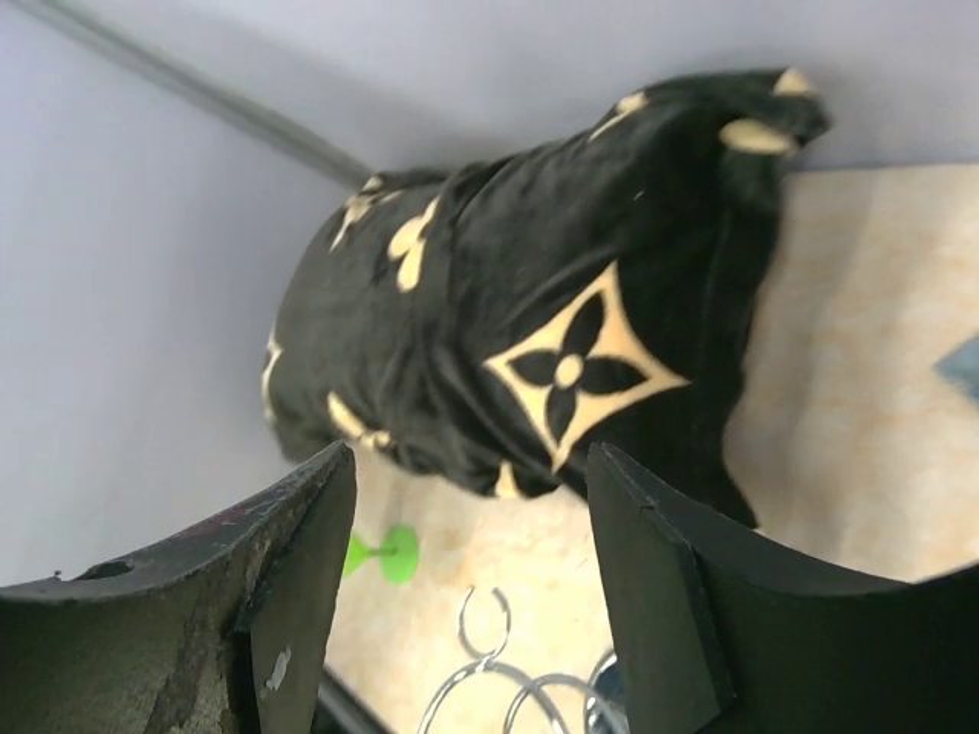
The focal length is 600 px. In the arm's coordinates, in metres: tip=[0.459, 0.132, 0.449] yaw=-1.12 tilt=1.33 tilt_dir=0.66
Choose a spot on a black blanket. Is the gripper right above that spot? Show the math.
Black blanket: at (487, 320)
Where the gripper would land: (837, 560)
Gap right in the image ≈ -0.180 m
Gap up in the image ≈ 0.183 m
Image right, in the arm's axes = (cos(yaw), sin(yaw)) = (cos(-1.12), sin(-1.12)) = (0.436, -0.900)
Image up, in the arm's axes = (-sin(yaw), cos(yaw)) = (0.900, 0.436)
Move = gap right × image right + gap up × image up = -0.180 × (0.436, -0.900) + 0.183 × (0.900, 0.436) = (0.086, 0.242) m
New position = tip + move = (0.459, 0.132) + (0.086, 0.242) = (0.545, 0.374) m
Distance to move = √(0.086² + 0.242²) = 0.257 m
Lined up (within 0.02 m)? 0.257 ≥ 0.02, so no
